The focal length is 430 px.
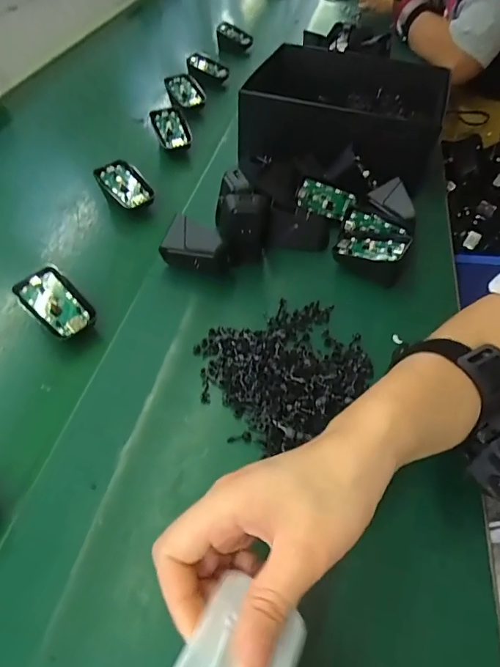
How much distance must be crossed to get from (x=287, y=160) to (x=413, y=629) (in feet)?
1.483

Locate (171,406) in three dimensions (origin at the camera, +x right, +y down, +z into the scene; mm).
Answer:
(-60, 55, 329)

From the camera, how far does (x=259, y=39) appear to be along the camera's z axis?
3.844 ft

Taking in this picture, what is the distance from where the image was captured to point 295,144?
19.65 inches

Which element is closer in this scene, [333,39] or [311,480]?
[311,480]

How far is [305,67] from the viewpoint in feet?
1.906

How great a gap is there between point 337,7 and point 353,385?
40.37 inches

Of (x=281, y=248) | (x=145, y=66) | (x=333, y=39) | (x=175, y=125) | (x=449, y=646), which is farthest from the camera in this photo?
(x=145, y=66)

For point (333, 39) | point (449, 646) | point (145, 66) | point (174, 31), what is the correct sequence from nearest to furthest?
point (449, 646) < point (333, 39) < point (174, 31) < point (145, 66)

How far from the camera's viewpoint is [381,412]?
22.5 cm

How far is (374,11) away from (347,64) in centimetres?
39.4

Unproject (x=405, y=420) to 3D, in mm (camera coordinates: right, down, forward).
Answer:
(81, 45, 227)

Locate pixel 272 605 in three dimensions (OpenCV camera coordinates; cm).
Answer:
(0.9, 11.3, 18.0)

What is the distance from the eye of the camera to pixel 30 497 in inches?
11.71

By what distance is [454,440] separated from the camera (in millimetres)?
261

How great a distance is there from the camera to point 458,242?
29.35 inches

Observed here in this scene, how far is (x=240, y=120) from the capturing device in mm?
504

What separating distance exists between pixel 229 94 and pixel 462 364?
2.090 ft

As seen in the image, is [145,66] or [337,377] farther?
[145,66]

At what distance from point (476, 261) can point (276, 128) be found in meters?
0.419

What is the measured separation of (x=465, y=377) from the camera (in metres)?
0.259

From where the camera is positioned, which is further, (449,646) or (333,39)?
(333,39)

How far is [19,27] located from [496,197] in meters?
1.519
